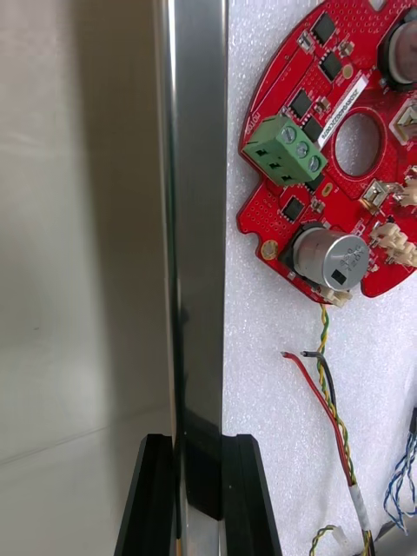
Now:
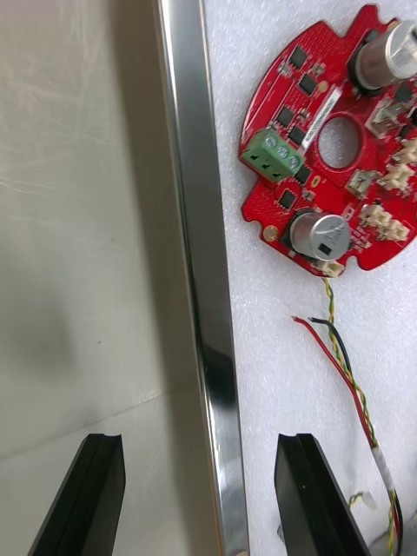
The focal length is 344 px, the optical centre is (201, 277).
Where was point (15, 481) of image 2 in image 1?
[70, 464]
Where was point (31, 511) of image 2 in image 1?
[81, 494]
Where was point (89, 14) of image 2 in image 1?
out of view
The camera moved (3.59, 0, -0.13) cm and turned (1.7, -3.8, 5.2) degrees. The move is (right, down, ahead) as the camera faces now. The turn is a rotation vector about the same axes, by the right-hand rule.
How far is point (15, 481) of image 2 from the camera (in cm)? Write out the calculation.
Match in image 1: (70, 464)
Lens distortion: small
With the camera's turn undone = (70, 464) rotated by (-1.7, 3.8, -5.2) degrees = (111, 483)
Disparity in x = 111 - 15 = 96 px
Pixels from centre = 111 - 201 = -90 px
Depth = (focal length × move right - pixels from centre × move ahead) / disparity = (344 × 3.59 - (-90) × (-0.13)) / 96 = (1234.96 - 11.7) / 96 = 1223.26 / 96 = 12.7 cm
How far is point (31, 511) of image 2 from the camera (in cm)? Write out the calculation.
Match in image 1: (81, 494)
Lens distortion: small
With the camera's turn undone = (81, 494) rotated by (-1.7, 3.8, -5.2) degrees = (124, 513)
Disparity in x = 124 - 31 = 93 px
Pixels from centre = 124 - 201 = -77 px
Depth = (focal length × move right - pixels from centre × move ahead) / disparity = (344 × 3.59 - (-77) × (-0.13)) / 93 = (1234.96 - 10.01) / 93 = 1224.95 / 93 = 13.2 cm
